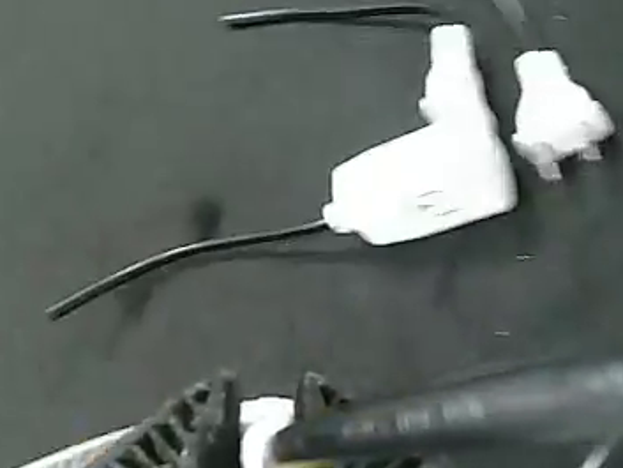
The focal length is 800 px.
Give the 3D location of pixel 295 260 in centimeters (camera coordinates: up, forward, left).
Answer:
(-1.0, 29.6, 0.6)

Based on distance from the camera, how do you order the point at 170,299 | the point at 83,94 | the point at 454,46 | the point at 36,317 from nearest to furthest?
the point at 454,46 < the point at 170,299 < the point at 36,317 < the point at 83,94

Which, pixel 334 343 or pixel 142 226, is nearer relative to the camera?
pixel 334 343

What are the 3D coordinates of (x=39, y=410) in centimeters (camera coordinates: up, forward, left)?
(-7.4, 33.5, 11.5)

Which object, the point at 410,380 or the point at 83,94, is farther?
the point at 83,94

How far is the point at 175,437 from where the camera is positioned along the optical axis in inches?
4.48

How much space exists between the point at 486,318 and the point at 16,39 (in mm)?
355

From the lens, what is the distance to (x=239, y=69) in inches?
14.20

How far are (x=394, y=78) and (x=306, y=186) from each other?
53 mm

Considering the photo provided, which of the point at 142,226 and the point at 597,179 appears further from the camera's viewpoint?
the point at 142,226

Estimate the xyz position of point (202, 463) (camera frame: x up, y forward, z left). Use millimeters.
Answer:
(-32, 110, 15)

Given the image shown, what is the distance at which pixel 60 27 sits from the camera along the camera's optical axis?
460 mm

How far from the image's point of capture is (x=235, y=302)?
302mm

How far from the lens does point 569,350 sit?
0.748ft

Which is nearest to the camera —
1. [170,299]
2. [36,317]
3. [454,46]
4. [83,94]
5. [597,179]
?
[597,179]

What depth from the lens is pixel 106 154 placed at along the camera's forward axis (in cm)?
38.6

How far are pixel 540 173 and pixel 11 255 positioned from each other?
26.0cm

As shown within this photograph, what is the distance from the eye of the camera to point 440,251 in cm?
26.5

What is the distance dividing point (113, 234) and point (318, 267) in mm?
115

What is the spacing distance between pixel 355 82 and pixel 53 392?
0.18 metres

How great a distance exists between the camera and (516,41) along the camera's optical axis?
28.7cm

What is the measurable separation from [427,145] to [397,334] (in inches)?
2.41

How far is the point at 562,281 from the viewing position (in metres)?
0.24
